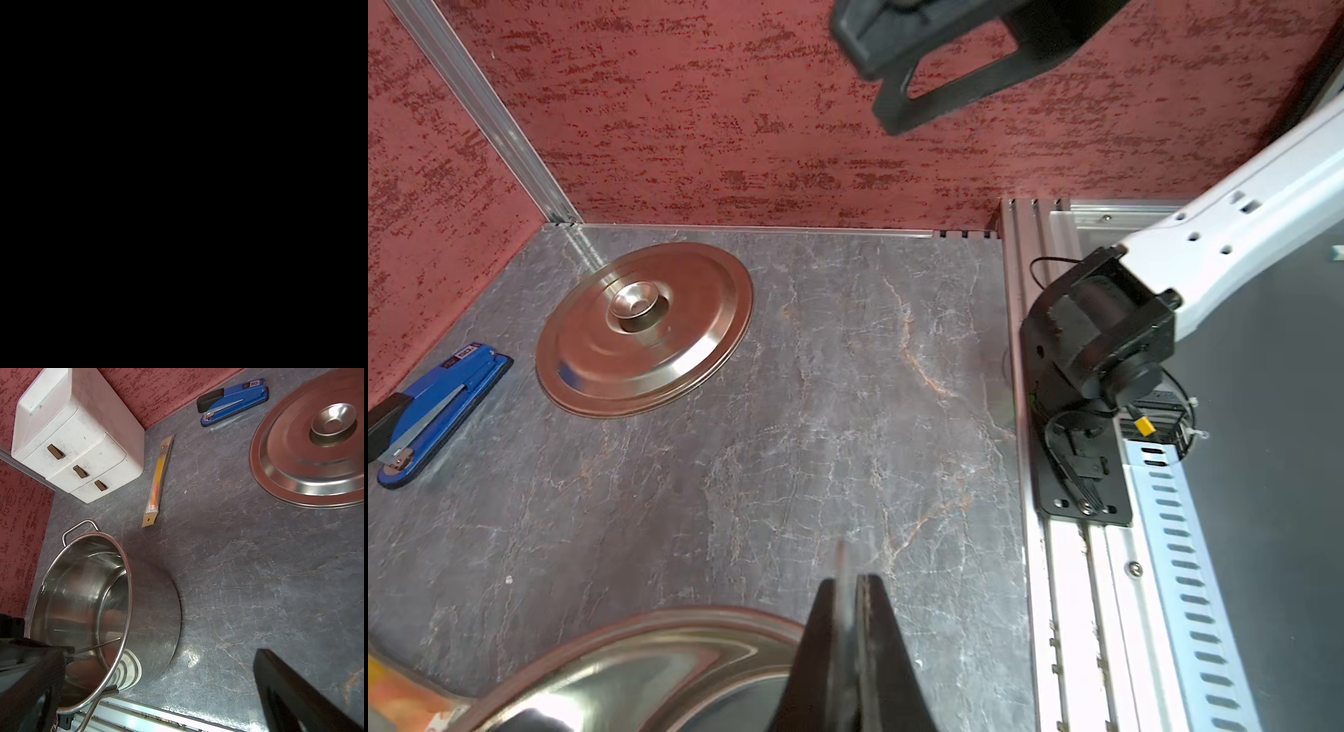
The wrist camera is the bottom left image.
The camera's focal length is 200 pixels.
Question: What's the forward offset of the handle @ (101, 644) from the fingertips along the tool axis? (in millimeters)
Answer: 268 mm

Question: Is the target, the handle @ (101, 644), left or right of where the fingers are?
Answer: left

